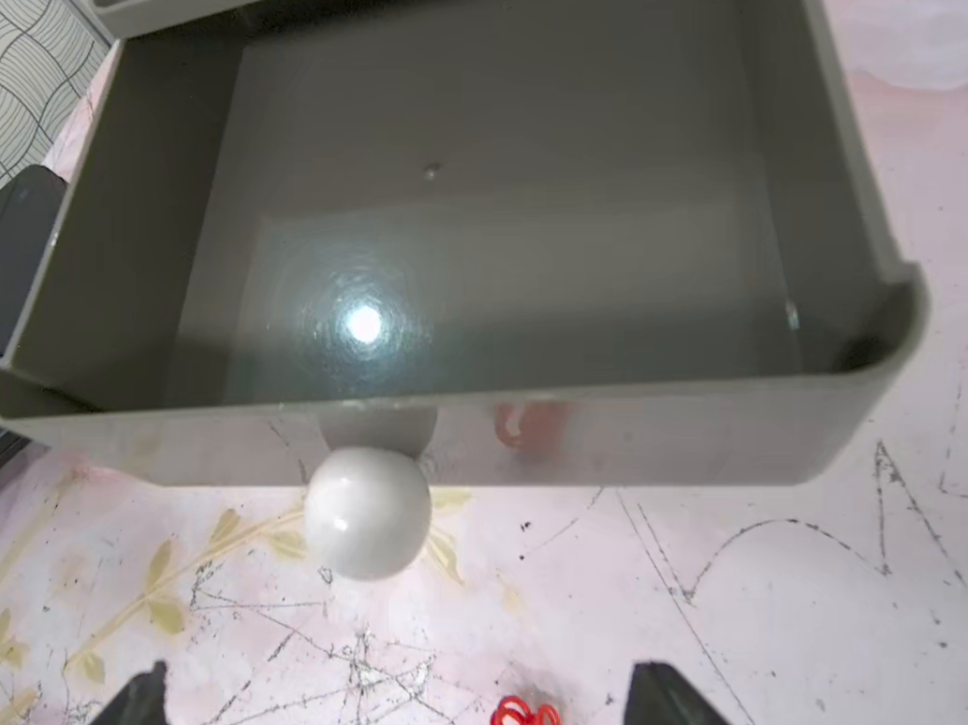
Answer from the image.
If the robot was trying to centre the open grey drawer at (672,431), did its aim overshoot to the left?
Answer: Yes.
Suppose a robot must pull the open grey drawer at (672,431), not push it, so it lines up with the image centre. Which side of the open grey drawer at (672,431) should the gripper hold, right or left?
Answer: Left.
